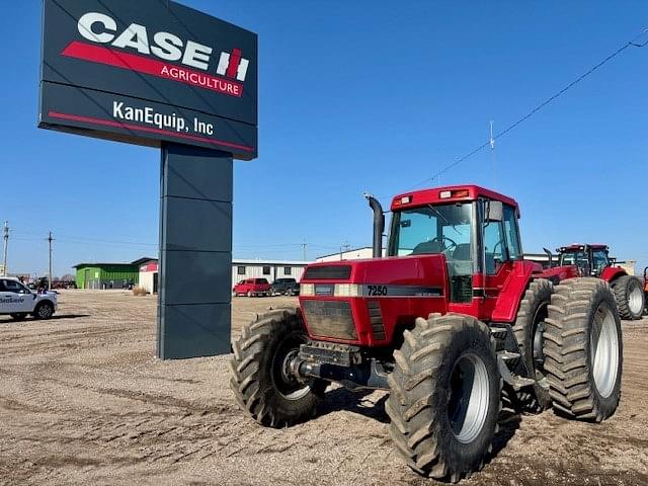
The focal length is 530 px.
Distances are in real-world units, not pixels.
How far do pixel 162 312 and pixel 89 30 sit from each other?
230 inches

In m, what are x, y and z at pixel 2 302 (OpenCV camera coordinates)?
(-12.79, 2.36, 21.19)

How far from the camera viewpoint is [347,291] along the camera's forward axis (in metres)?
5.06

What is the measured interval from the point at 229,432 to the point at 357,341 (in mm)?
2026

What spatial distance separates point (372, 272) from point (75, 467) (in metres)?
3.31

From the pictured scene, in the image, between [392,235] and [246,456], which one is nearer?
[246,456]

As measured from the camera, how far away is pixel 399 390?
14.3 feet

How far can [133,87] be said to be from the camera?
11.0m

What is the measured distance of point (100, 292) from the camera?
232 feet

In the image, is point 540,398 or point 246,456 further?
point 540,398

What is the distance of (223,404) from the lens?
24.2 feet

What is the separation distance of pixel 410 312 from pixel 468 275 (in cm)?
103

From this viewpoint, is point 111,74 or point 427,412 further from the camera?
point 111,74

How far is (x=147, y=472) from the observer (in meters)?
4.82

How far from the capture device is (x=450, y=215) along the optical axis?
6355mm

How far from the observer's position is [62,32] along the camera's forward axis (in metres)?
10.3

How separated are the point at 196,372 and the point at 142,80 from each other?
20.0 ft

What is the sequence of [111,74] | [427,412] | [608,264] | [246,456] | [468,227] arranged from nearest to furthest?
1. [427,412]
2. [246,456]
3. [468,227]
4. [111,74]
5. [608,264]

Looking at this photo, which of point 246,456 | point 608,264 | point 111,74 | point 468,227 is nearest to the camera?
point 246,456

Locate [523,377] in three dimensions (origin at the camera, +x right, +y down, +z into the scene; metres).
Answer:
(2.29, 1.54, 6.11)

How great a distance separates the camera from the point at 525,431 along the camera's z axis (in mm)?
5828

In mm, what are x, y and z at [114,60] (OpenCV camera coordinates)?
(-4247, -3713, 10820)

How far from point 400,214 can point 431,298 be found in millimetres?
1622
